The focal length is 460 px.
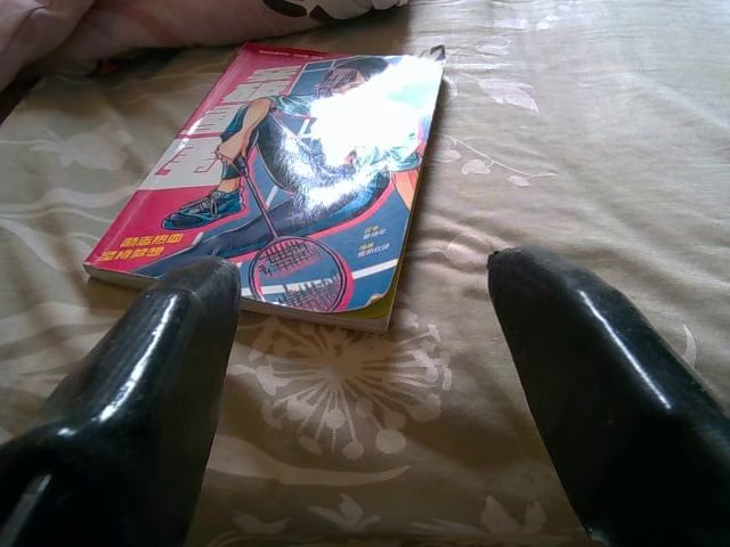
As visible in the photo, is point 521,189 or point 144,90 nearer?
point 521,189

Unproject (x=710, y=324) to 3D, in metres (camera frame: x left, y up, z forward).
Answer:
(-0.148, -0.024, 0.195)

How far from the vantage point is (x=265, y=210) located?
0.233 metres

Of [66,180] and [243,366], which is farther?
[66,180]

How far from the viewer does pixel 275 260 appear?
213mm

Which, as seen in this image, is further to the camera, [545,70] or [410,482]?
[545,70]

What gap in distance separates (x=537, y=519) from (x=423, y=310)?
3.83 inches

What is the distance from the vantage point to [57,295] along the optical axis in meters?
0.218

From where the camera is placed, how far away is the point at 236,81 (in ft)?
1.012

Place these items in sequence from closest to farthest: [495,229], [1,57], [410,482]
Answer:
[410,482], [495,229], [1,57]

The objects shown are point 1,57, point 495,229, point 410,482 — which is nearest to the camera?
point 410,482

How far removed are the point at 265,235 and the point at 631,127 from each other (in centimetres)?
22.4

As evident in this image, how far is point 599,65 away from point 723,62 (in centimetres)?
7.9

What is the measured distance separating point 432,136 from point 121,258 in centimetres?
18.3

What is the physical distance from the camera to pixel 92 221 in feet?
0.791

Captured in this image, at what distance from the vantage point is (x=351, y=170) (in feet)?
0.811

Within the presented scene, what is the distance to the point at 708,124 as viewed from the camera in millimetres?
267

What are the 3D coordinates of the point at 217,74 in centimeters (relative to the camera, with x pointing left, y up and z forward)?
(10.4, 13.6, 32.2)

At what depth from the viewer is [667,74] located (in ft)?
0.987

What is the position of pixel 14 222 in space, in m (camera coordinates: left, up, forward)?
(0.185, 0.024, 0.241)

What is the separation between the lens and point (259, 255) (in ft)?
0.708

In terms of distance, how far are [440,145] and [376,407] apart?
158 millimetres

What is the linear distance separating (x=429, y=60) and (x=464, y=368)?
218 millimetres
